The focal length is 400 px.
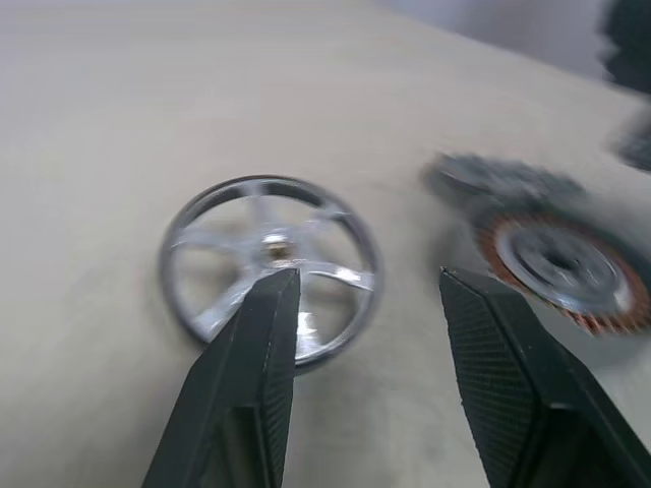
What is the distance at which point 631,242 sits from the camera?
0.220 m

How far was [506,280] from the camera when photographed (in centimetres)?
16.5

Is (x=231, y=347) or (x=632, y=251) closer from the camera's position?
(x=231, y=347)

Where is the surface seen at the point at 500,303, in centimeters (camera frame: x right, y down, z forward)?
(3.3, 1.1, 7.6)

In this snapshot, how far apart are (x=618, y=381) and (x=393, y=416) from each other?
0.091 m

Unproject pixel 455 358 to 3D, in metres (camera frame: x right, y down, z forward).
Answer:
(0.030, 0.026, 0.093)

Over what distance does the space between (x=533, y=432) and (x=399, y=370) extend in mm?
79

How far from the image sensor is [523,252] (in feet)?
0.584

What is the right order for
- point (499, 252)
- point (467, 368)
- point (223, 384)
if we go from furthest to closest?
1. point (499, 252)
2. point (467, 368)
3. point (223, 384)

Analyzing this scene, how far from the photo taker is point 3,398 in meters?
0.117

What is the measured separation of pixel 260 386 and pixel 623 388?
0.151 metres

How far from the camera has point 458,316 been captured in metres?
0.089

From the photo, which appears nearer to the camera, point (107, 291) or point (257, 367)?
point (257, 367)

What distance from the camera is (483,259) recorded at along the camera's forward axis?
17.3 cm

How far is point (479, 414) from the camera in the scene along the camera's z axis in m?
0.077

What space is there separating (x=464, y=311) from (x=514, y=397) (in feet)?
0.077

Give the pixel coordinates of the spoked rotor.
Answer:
(270, 266)

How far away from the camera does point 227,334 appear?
7.1 cm
